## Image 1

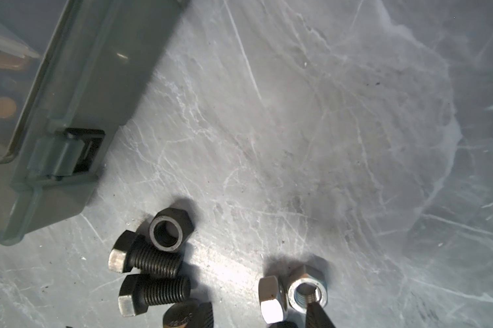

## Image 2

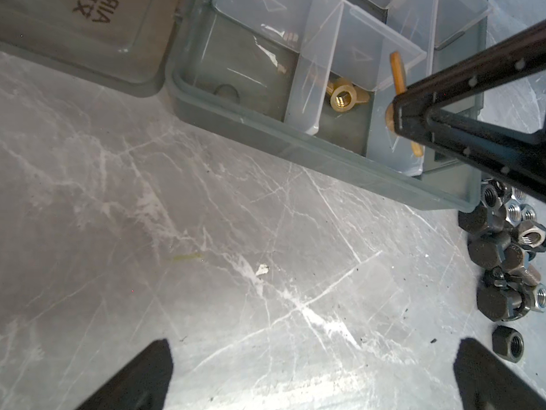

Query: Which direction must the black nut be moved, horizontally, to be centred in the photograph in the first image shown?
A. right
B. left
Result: A. right
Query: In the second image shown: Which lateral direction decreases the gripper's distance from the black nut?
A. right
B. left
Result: A. right
